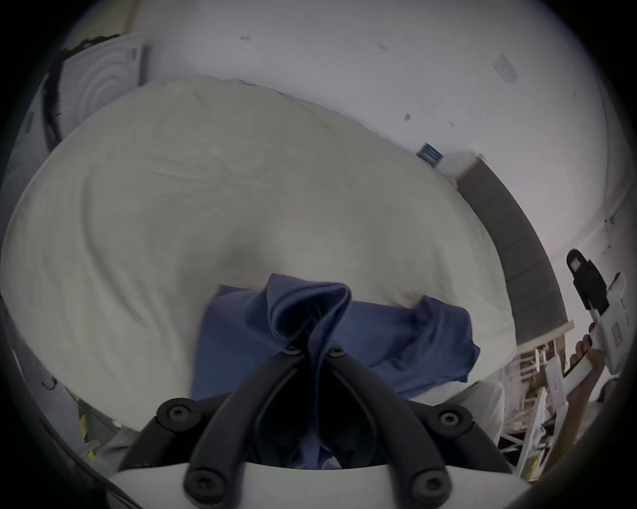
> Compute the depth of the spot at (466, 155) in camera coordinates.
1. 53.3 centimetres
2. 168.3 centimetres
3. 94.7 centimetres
3.
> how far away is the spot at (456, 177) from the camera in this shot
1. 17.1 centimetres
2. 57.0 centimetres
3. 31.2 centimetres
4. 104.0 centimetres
4.
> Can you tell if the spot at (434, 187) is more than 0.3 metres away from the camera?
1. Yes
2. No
1.
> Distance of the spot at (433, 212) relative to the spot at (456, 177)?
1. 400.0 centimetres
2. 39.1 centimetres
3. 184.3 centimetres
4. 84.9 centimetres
4.
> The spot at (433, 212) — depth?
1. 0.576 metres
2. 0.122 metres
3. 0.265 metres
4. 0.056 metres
1.
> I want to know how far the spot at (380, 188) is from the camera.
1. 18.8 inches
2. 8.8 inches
1.
